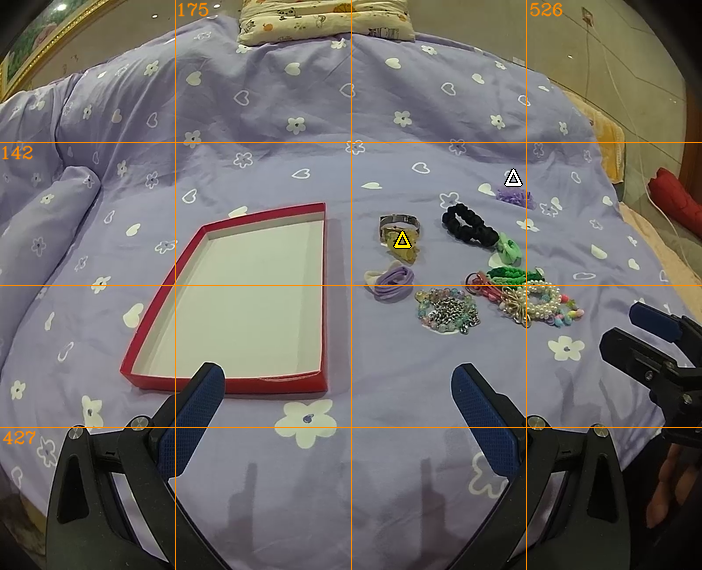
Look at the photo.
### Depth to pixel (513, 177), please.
It's about 51.4 cm away.

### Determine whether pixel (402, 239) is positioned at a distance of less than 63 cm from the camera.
yes

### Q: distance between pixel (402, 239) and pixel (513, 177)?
Estimated: 44.7 cm.

